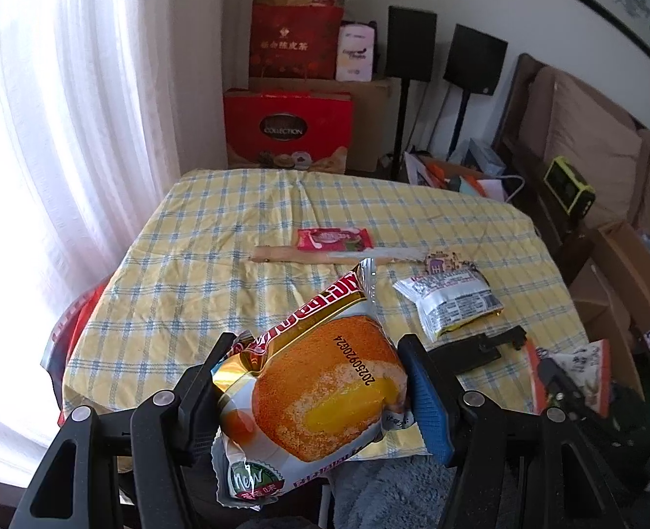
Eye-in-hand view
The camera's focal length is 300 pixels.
> Looking at this photo, what's the depth of the spot at pixel <563, 285>?
(A) 338 millimeters
(B) 547 millimeters
(C) 209 millimeters
(A) 338 millimeters
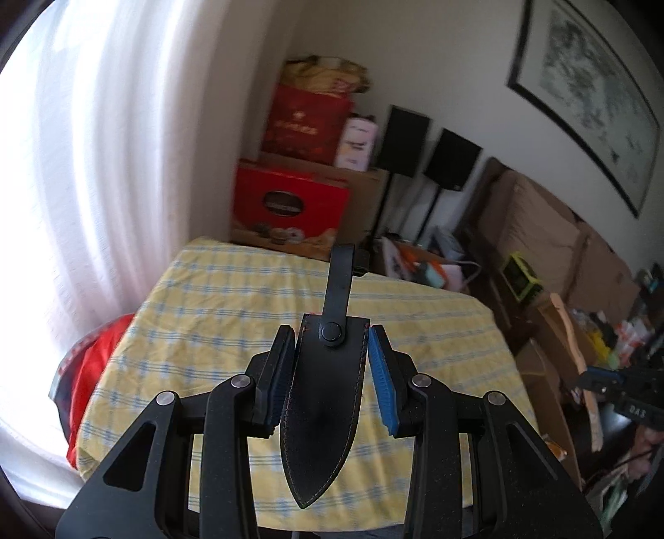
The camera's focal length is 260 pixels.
> Looking at this photo, what's the depth of the spot at pixel <362, 407>?
(A) 116 millimeters
(B) 247 millimeters
(B) 247 millimeters
